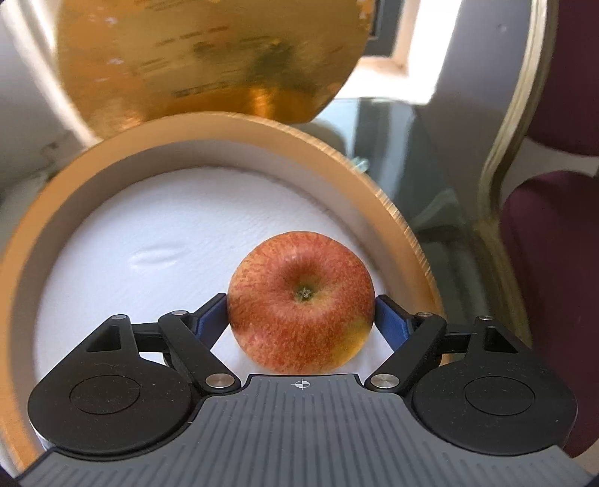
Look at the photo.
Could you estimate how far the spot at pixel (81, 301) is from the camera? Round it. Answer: 19 cm
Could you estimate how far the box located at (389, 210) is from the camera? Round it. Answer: 16 cm
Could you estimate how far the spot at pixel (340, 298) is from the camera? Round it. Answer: 12 cm
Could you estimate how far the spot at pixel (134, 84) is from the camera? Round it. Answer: 20 cm
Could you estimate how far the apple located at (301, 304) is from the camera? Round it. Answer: 12 cm
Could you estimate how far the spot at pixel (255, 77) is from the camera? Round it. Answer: 23 cm
